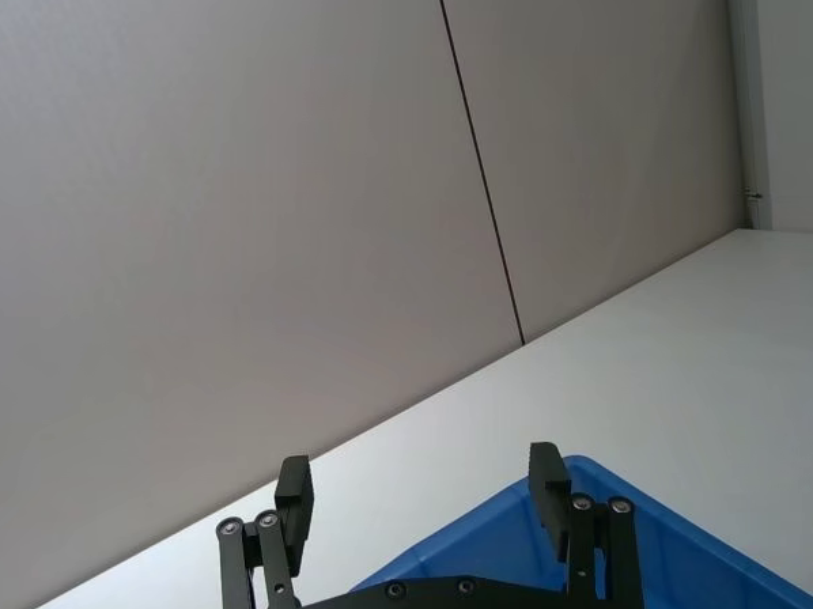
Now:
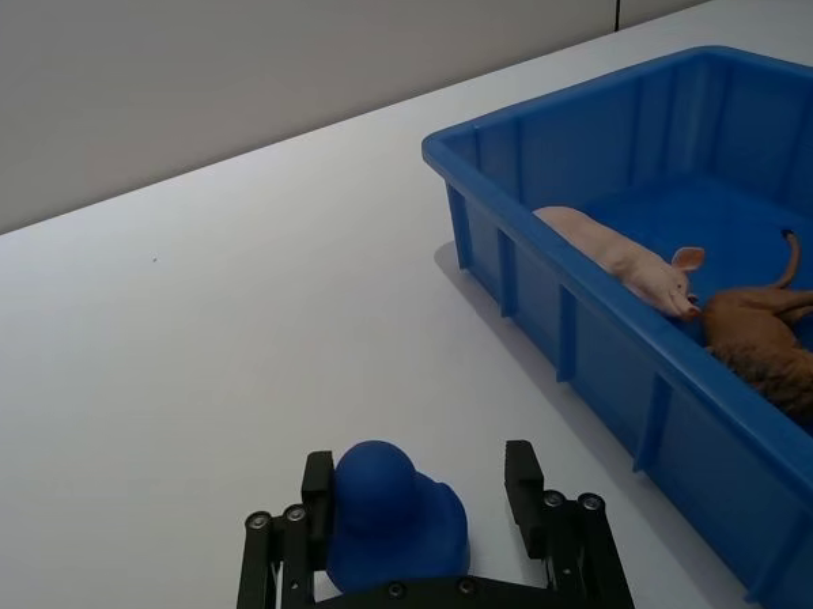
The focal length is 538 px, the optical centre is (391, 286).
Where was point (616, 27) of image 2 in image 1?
[522, 341]
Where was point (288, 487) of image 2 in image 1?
out of view
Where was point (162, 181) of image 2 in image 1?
[119, 565]
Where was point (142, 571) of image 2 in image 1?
out of view
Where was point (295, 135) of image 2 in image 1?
[248, 493]
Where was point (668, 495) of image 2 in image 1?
out of view
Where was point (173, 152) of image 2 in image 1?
[131, 536]
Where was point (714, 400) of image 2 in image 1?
on the gripper
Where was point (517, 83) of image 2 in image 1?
[443, 419]
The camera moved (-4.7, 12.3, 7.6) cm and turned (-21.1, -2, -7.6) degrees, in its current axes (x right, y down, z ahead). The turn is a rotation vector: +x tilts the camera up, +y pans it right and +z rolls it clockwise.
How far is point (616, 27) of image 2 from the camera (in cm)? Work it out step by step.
In image 1: (522, 341)
Lens distortion: small
With the camera's turn undone = (522, 341) rotated by (21.1, 2, 7.6) degrees = (551, 159)
Shift in y = 159 - 27 = 132 px
Pixels from centre = 159 - 286 = -127 px
Depth = (focal length * move down - pixels from centre * move ahead) / shift = (538 * 12.3 - (-127) * 7.6) / 132 = (6617.4 - (-965.2)) / 132 = 7582.6 / 132 = 57.4 cm
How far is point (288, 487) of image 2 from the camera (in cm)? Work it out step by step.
In image 1: out of view, so can't triangulate
Depth by eye ≈ 20.0 cm
